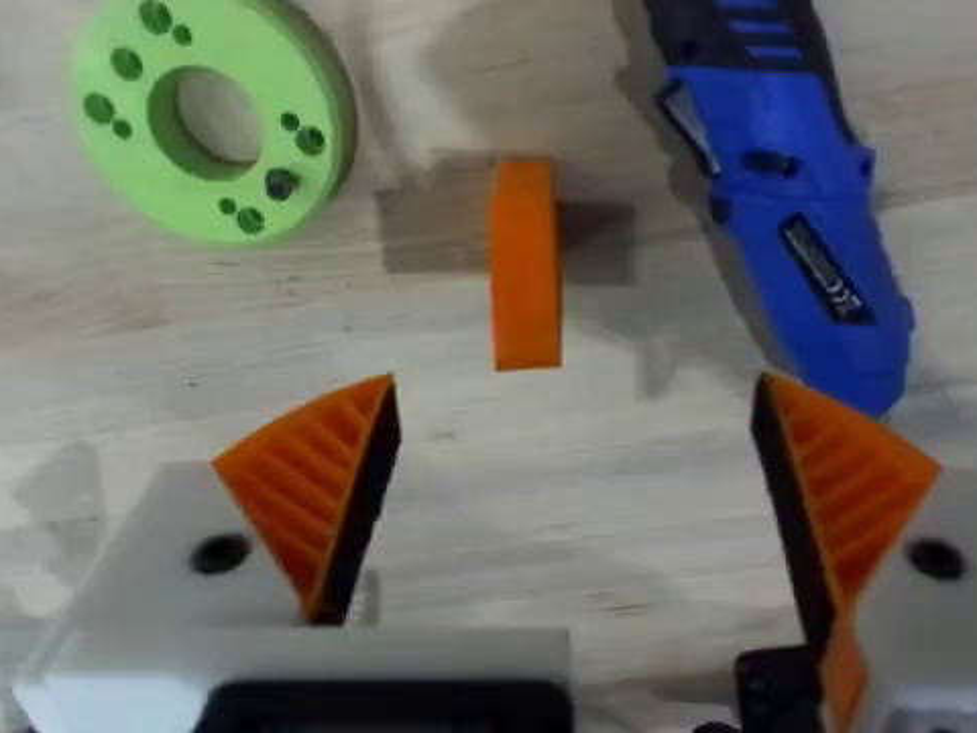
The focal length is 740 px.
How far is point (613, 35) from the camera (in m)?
0.254
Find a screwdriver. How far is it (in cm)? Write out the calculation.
Location: (792, 204)
Edge pixels: (717, 225), (871, 166)
Apparent size = √((871 − 717)² + (225 − 166)²) = 165 px
Real size ≈ 5.4 cm
Depth = focal length × real size ÷ apparent size = 740 × 5.4 ÷ 165 = 24.2 cm
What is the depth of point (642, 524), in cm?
36.3
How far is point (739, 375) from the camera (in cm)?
32.1
